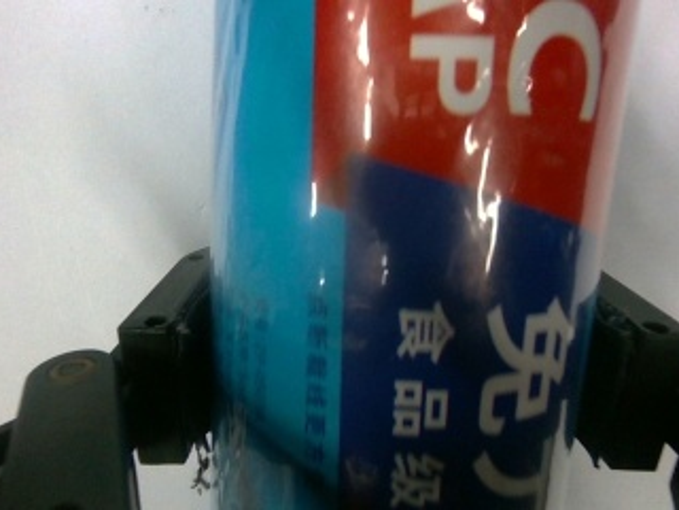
**Question:** How much distance separates the camera from pixel (618, 464)? A rough figure will do.
**Answer:** 73 millimeters.

**Question:** Looking at this photo, what's the depth of pixel (32, 266)? A rough figure will do.
**Answer:** 110 millimeters.

**Question:** I need to know if pixel (412, 207) is closer than 20 millimeters to the camera. True or false?
**Answer:** False.

**Question:** Estimate the distance from the camera to pixel (612, 394). A rough figure will do.
**Answer:** 70 millimeters.

**Question:** Please tell me the depth of pixel (68, 219) as seen from the camera. A rough figure will do.
**Answer:** 108 millimeters.

**Question:** Range to pixel (198, 122)? A rough figure will do.
**Answer:** 105 millimeters.

**Question:** depth from camera for pixel (105, 232)
A rough figure will do.
**Answer:** 109 millimeters.

